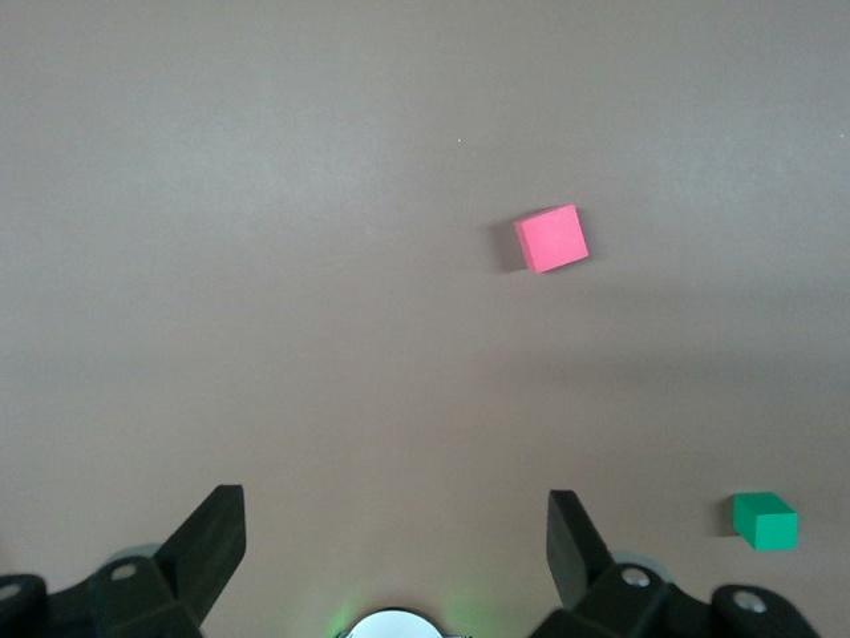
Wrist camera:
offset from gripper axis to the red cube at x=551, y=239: 14.3cm right; 11.9cm up.
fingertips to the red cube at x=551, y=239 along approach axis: 40.7cm.
